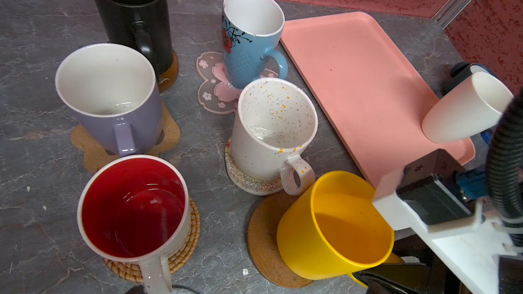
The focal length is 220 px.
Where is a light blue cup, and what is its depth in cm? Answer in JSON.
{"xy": [254, 21], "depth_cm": 32.6}
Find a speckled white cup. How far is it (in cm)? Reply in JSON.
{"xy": [276, 116], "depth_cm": 29.7}
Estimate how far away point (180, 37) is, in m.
0.387
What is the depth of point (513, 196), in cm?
10.3
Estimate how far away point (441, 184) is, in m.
0.122
